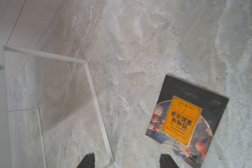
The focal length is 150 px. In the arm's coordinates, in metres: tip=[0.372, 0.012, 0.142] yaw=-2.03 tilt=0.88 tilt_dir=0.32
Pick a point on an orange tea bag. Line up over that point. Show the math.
Orange tea bag: at (185, 121)
Where the gripper would land: (190, 128)
Offset right in the picture ~ -0.006 m
Offset up in the picture ~ 0.008 m
Picture right, in the arm's axes = (cos(yaw), sin(yaw)) = (cos(-2.03), sin(-2.03)) = (-0.443, -0.896)
Picture up, in the arm's axes = (-sin(yaw), cos(yaw)) = (0.896, -0.443)
Move = offset right * picture right + offset up * picture up = -0.006 * (-0.443, -0.896) + 0.008 * (0.896, -0.443) = (0.010, 0.002) m
New position = tip + move = (0.372, 0.012) + (0.010, 0.002) = (0.382, 0.014) m
Distance to move = sqrt(0.010**2 + 0.002**2) = 0.010 m
Lined up before the move (within 0.02 m)? 0.010 < 0.02, so yes
